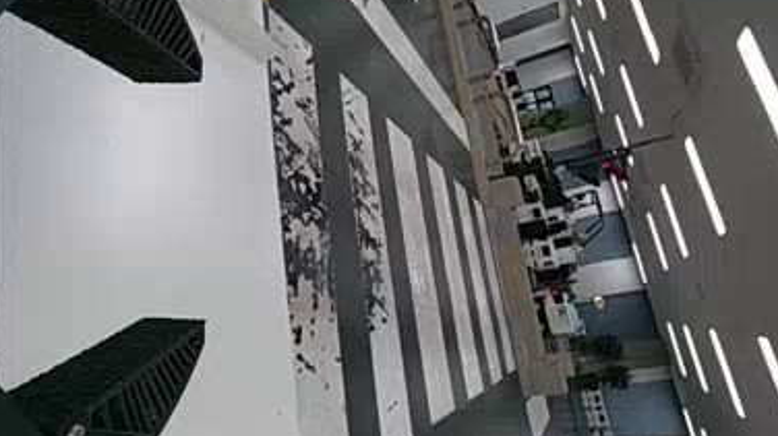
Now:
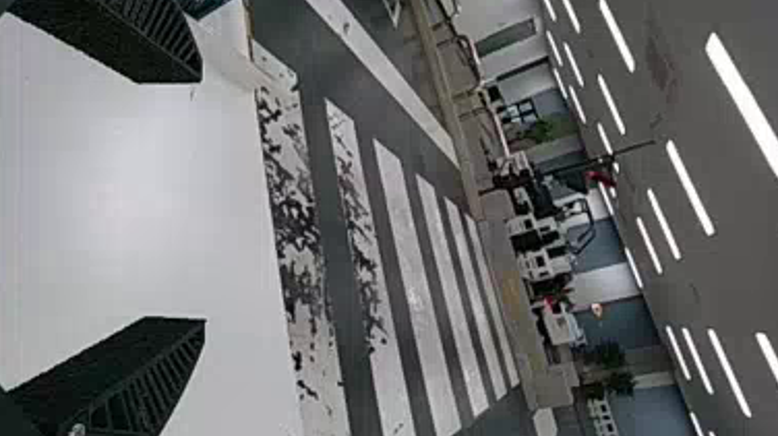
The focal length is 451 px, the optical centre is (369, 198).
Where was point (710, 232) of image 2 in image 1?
[721, 231]
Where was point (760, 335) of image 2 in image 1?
[762, 338]
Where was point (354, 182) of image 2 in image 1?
[364, 160]
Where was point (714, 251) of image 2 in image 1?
[724, 250]
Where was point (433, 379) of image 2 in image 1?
[431, 359]
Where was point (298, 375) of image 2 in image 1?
[298, 348]
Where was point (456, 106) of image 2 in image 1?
[471, 88]
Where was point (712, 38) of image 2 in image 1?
[745, 32]
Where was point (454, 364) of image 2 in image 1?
[452, 346]
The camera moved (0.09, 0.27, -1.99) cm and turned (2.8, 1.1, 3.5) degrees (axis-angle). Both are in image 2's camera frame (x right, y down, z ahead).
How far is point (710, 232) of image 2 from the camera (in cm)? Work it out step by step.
In image 1: (721, 231)
Lens distortion: small
With the camera's turn undone = (721, 231) rotated by (-2.8, -1.1, -3.5) degrees = (710, 231)
Disparity in y = 231 − 232 = -1 px, too small to triangulate
Estimated depth ≈ 527.3 cm
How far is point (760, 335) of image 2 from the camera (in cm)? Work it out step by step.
In image 1: (762, 338)
Lens distortion: small
With the camera's turn undone = (762, 338) rotated by (-2.8, -1.1, -3.5) degrees = (761, 336)
Disparity in x = 761 − 760 = 1 px, too small to triangulate
Estimated depth ≈ 483.5 cm
